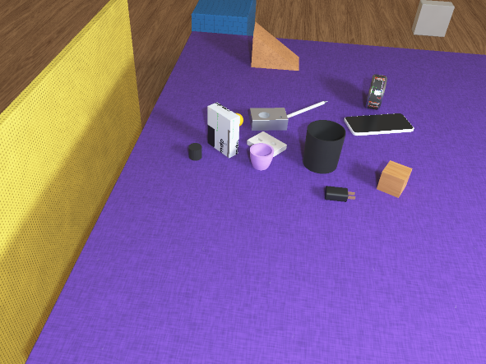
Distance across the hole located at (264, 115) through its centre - 3 centimeters
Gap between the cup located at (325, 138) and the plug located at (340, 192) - 6 centimeters
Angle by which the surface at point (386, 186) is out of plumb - 0 degrees
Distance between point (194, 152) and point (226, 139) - 7 centimeters
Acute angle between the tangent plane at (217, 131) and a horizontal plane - 90 degrees
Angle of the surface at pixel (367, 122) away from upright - 90 degrees
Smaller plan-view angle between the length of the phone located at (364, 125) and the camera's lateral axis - 11 degrees
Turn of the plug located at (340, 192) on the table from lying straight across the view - 6 degrees
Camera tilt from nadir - 50 degrees
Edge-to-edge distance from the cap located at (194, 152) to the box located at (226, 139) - 4 centimeters
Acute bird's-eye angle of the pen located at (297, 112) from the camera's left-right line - 37 degrees
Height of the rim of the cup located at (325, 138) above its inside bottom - 8 centimeters
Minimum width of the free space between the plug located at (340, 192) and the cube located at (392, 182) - 6 centimeters
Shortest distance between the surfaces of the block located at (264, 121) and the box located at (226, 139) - 9 centimeters
